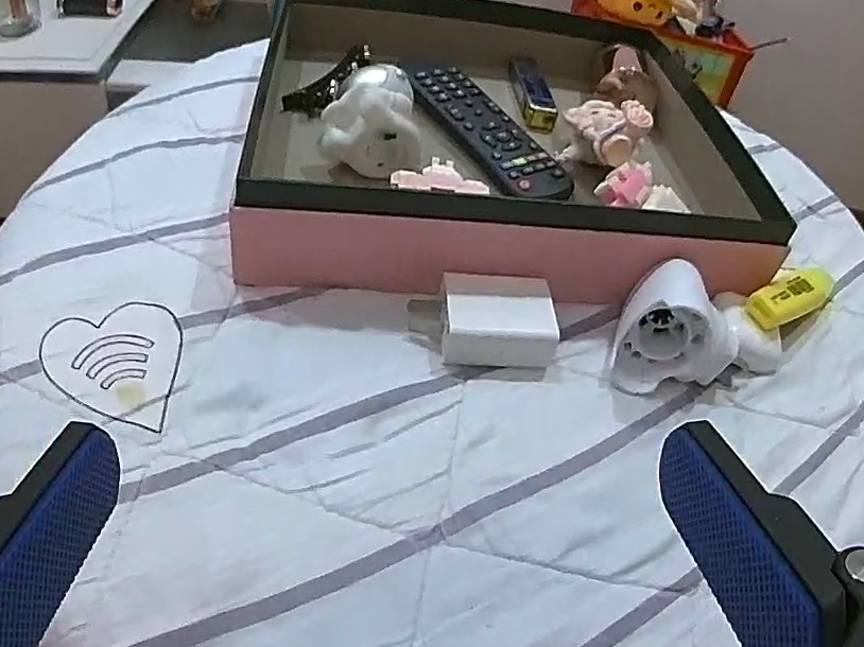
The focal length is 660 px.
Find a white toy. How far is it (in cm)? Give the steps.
Position in the image: (373, 132)
Edges: (319, 139), (412, 115)
Apparent size = √((412 − 319)² + (139 − 115)²) = 96 px
Actual size ≈ 5.0 cm
Depth = focal length × actual size ÷ apparent size = 660 × 5.0 ÷ 96 = 34.4 cm
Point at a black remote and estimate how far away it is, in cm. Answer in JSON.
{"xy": [490, 136], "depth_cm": 38.1}
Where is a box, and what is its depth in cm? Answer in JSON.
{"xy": [307, 223], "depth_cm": 27.5}
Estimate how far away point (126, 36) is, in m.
1.061
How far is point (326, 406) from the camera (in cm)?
25.2
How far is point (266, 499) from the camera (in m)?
0.219
